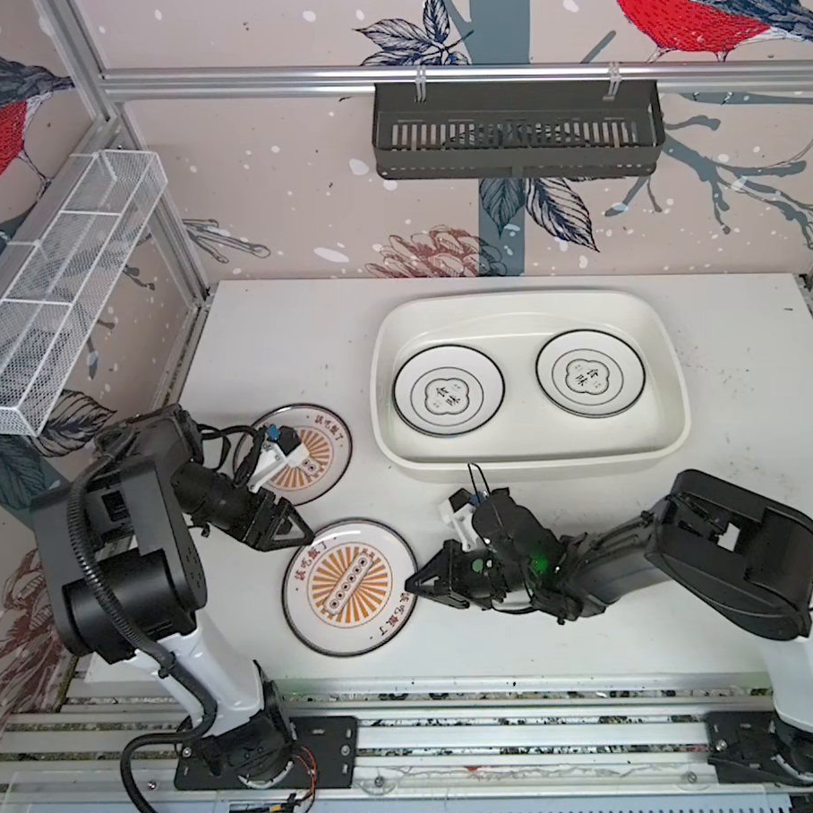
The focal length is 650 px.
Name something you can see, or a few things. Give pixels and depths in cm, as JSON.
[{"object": "black hanging wire basket", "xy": [474, 129], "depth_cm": 108.0}]
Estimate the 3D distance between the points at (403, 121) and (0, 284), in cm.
55.2
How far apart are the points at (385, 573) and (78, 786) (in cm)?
40.5
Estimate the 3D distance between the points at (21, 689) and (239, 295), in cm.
68.9
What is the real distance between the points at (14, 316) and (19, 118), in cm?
26.8
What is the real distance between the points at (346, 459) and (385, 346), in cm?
18.9
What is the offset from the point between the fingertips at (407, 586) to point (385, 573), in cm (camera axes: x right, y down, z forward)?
-3.2, -1.2, 1.5
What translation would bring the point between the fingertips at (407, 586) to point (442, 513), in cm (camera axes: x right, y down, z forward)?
4.6, -9.3, 1.8
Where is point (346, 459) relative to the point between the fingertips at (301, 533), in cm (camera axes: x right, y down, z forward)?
3.9, -7.7, 11.3
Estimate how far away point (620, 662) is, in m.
0.817
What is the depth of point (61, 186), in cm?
86.4
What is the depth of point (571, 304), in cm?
108.7
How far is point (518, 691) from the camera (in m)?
0.814
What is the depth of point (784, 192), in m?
1.127
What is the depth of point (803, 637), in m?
0.518
